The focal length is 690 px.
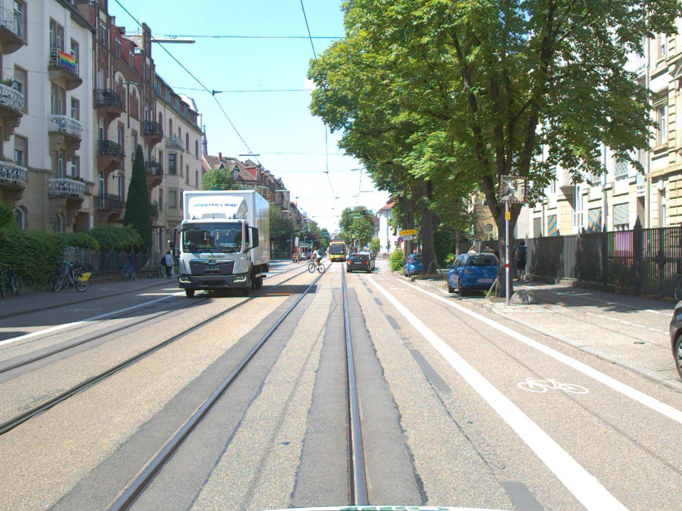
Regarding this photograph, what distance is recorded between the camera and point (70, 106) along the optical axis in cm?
4284

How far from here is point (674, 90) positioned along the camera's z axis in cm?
3029

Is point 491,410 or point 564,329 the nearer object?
point 491,410

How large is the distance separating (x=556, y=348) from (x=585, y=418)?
476 centimetres

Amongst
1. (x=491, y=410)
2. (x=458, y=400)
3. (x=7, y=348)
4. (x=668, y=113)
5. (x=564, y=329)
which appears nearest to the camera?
(x=491, y=410)

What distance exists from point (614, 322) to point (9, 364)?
435 inches

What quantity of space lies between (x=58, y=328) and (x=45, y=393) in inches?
293

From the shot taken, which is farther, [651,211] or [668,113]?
[651,211]

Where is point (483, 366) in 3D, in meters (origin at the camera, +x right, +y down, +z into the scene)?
(1.89, 1.40, 9.12)

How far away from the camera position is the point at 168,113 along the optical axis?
222ft

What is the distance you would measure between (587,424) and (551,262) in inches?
978

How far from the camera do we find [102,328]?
1386 cm

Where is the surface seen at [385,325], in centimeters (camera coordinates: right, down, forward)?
(90, 135, 1401)

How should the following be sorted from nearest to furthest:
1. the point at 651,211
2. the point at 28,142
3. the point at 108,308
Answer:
the point at 108,308
the point at 651,211
the point at 28,142

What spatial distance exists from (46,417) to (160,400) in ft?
3.52

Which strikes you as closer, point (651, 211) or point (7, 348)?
point (7, 348)

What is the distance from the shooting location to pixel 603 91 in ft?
56.1

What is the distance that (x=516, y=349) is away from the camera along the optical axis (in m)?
11.0

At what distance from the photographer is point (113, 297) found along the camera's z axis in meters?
24.4

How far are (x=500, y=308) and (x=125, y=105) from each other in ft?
145

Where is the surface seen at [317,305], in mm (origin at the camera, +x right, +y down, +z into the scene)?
(-633, 1310, 18768)

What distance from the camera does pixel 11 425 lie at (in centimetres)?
608

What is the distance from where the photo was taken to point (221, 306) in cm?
1896
